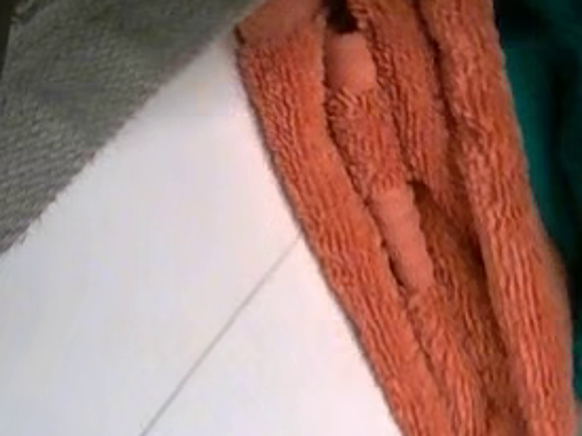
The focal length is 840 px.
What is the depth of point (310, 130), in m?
0.215
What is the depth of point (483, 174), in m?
0.217
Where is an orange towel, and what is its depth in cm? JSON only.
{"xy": [369, 60], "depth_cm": 21.8}
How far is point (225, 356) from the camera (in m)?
0.192
